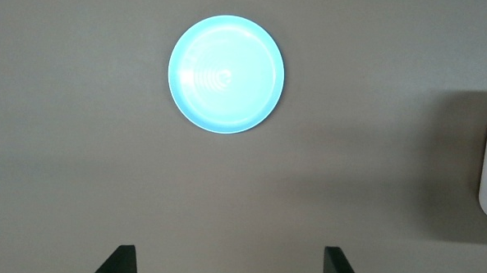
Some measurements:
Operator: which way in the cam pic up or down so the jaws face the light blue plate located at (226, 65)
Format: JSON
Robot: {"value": "up"}
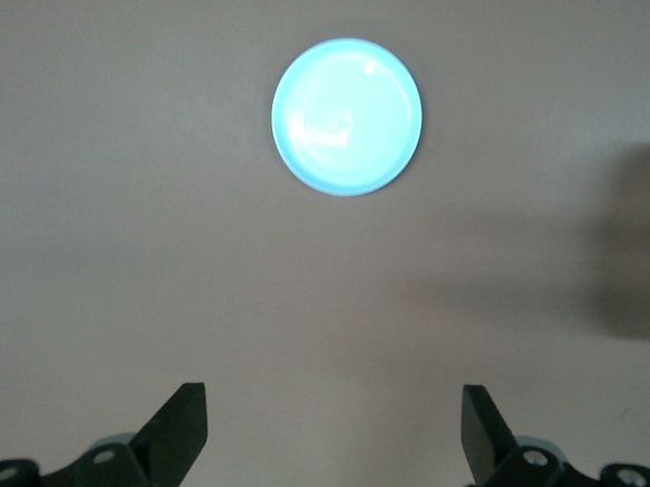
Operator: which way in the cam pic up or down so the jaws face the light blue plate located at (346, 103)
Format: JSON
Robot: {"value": "up"}
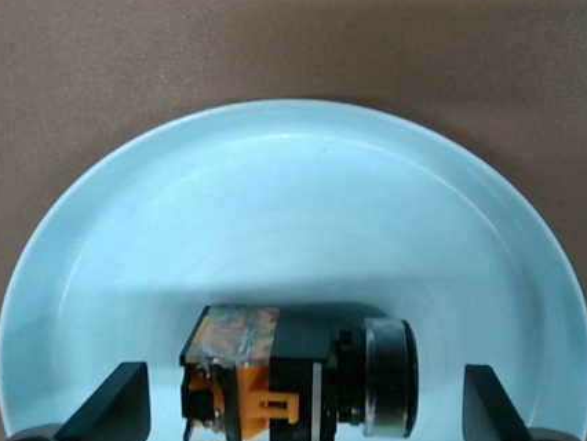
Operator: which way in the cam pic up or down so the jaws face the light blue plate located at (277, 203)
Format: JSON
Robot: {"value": "up"}
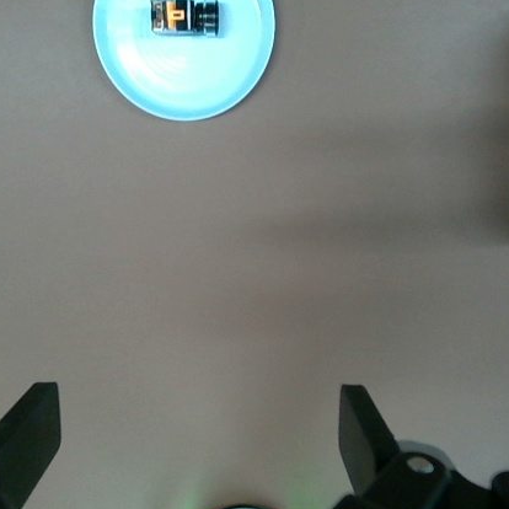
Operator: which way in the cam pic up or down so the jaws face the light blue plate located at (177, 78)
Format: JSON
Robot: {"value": "up"}
